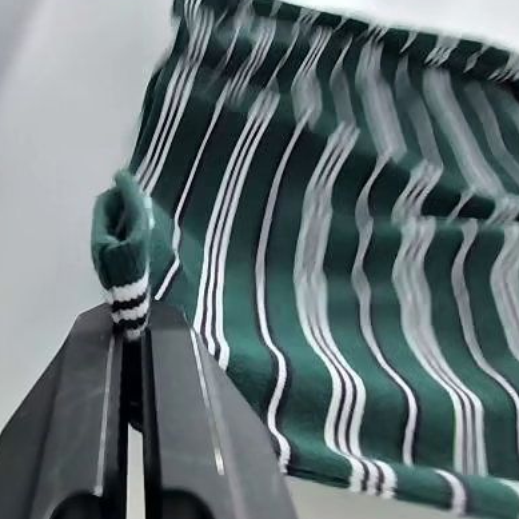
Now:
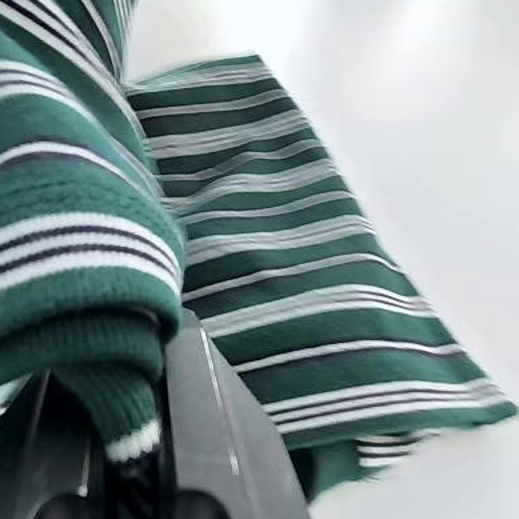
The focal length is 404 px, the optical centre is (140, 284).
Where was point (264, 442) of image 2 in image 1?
on the gripper
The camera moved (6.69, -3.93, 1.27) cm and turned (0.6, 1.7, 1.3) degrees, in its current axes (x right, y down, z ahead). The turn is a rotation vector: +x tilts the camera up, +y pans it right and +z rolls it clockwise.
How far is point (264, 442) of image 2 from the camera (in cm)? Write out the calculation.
Match in image 1: it moves with the camera, so can't triangulate
Depth ≈ 5.9 cm
